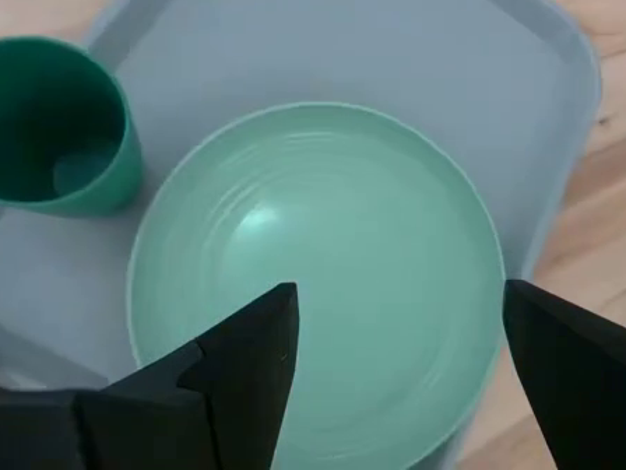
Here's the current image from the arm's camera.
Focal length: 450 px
Input: State the distance between the gripper fingertips and the dark green cup. Give it in centimetres.
Output: Looks like 25.9 cm.
